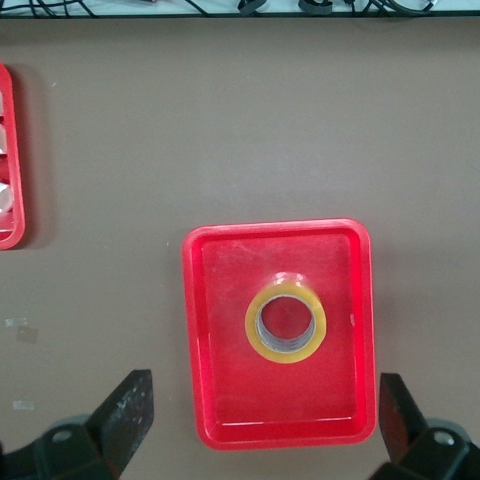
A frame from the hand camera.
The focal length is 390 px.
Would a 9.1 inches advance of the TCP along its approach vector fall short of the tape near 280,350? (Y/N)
Y
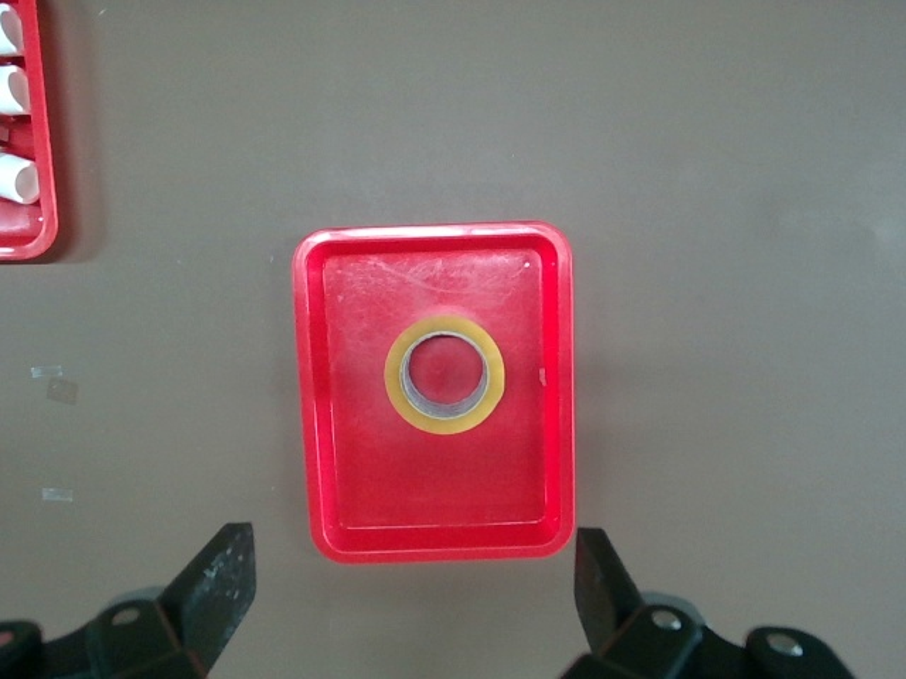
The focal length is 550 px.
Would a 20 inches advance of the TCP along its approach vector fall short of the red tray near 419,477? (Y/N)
N
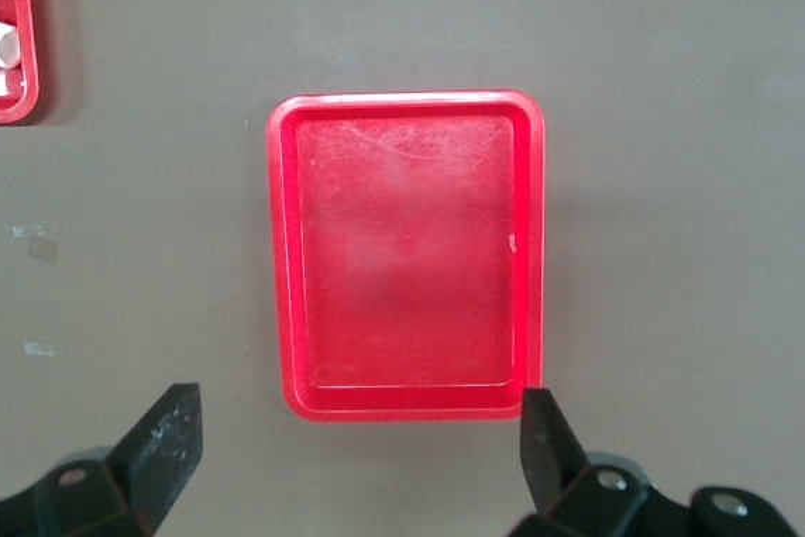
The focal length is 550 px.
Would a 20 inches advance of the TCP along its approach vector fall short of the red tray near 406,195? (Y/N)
N
